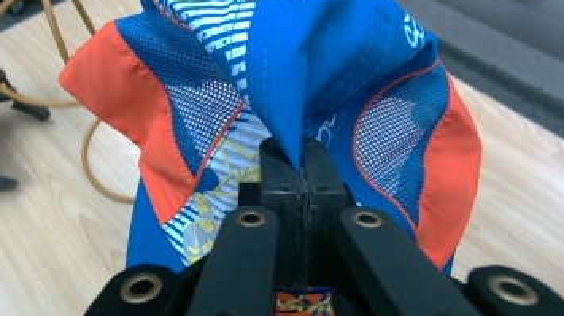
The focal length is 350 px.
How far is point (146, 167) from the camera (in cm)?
14.5
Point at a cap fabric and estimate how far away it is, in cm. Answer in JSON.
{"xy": [250, 59], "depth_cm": 9.4}
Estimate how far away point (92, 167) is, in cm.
39.8
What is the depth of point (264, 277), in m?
0.055
